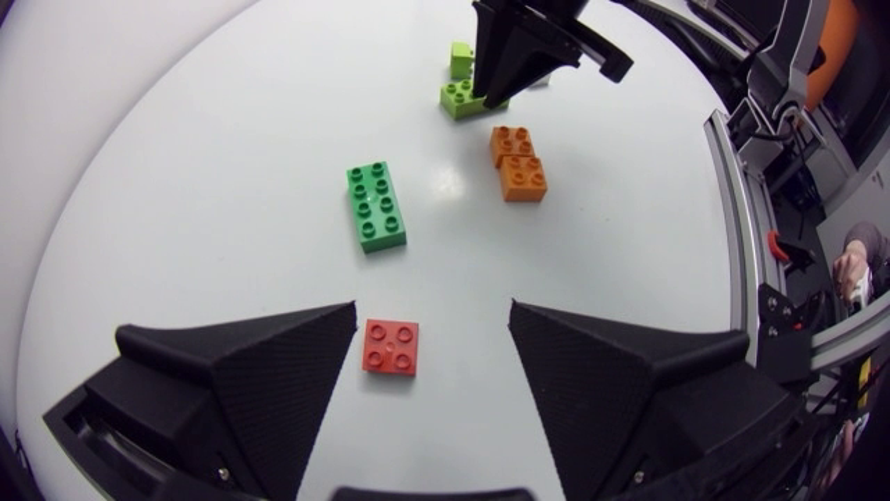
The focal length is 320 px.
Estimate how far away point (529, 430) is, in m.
0.165
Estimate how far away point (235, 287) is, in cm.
20.5
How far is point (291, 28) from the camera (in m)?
0.391
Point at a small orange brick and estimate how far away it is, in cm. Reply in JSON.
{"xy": [523, 183], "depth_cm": 22.9}
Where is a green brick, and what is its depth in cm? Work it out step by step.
Location: (376, 213)
Endpoints: (353, 212), (396, 201)
Apparent size = sqrt((396 - 353)**2 + (212 - 201)**2) = 44 px
Actual size ~ 3.1 cm
Depth = focal length * actual size / apparent size = 320 * 3.1 / 44 = 22.5 cm
